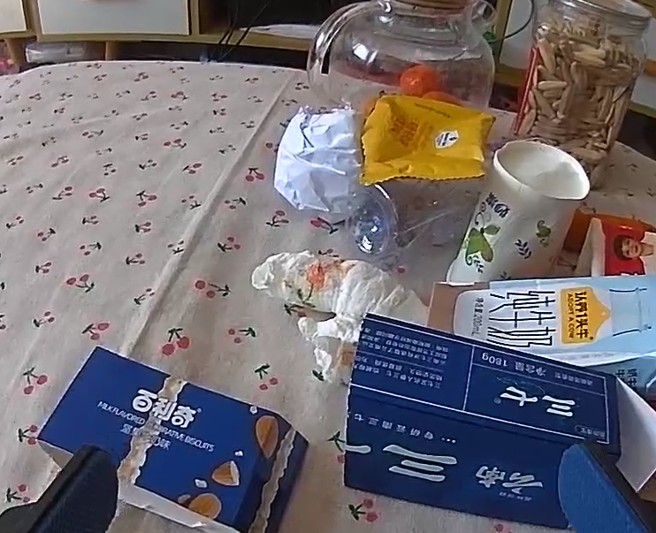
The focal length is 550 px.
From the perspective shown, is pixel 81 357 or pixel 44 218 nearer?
pixel 81 357

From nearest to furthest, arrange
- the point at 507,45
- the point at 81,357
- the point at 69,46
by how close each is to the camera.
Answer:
the point at 81,357
the point at 507,45
the point at 69,46

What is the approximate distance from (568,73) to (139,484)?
1.237 feet

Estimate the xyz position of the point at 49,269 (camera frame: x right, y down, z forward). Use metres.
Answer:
(-0.169, 0.000, 0.300)

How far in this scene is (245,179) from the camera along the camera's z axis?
371 mm

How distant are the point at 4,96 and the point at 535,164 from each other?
1.664ft

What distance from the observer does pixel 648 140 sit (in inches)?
40.60

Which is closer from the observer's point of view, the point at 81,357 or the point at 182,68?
the point at 81,357

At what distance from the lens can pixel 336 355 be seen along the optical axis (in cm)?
24.3

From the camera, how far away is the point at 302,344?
10.87 inches

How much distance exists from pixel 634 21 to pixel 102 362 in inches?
15.96

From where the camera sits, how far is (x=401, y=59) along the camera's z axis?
15.39 inches

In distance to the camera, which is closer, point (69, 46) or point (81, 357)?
point (81, 357)

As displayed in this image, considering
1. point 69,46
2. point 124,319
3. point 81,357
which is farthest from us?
point 69,46

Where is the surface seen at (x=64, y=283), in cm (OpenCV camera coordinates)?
(-15.4, 0.8, 29.1)

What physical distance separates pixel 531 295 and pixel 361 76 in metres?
0.24

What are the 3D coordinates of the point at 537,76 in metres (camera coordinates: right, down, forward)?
(0.157, -0.146, 0.373)

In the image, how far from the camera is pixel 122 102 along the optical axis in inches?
17.91

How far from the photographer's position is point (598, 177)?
0.40 m

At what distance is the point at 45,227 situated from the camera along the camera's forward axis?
0.33 meters

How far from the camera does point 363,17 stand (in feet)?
1.28

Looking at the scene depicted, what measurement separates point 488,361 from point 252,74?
1.288ft

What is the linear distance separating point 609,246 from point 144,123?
1.185 feet
